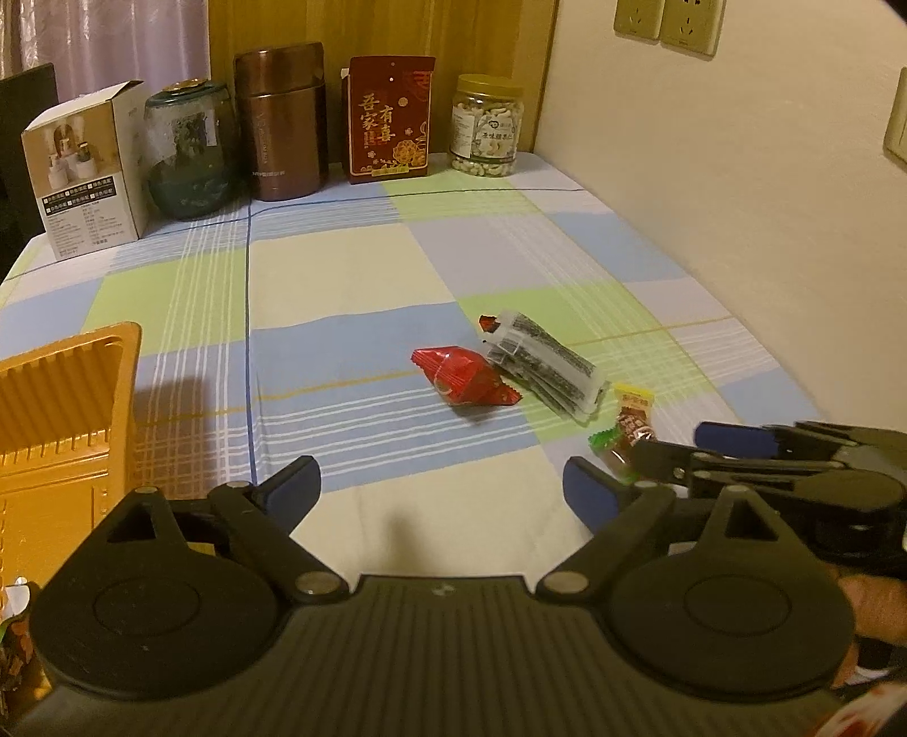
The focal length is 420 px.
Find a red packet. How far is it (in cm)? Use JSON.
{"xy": [461, 375], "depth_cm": 24.1}
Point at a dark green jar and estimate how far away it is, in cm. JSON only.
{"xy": [190, 126], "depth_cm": 36.0}
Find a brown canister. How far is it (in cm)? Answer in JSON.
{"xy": [282, 103], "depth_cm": 39.2}
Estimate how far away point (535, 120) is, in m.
0.622
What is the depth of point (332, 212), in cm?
45.1
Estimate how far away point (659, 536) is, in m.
0.077
